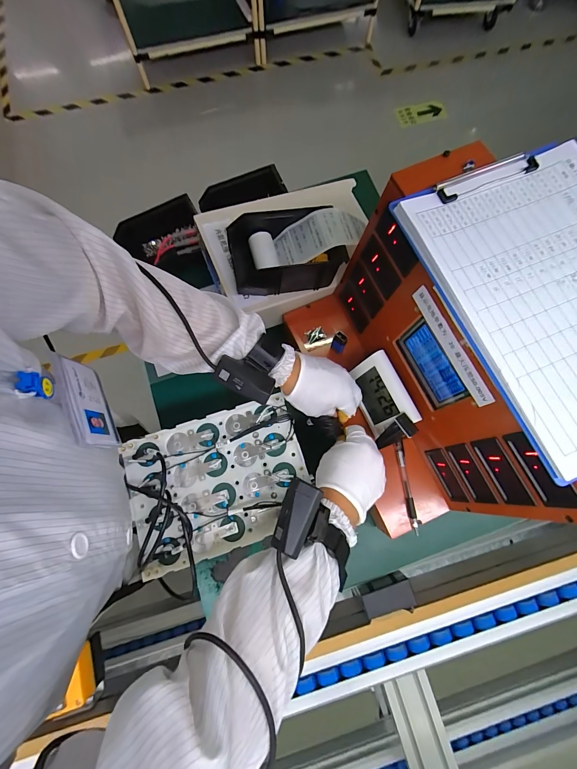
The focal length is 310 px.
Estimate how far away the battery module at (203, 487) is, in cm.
41.0
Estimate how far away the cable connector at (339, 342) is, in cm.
51.2
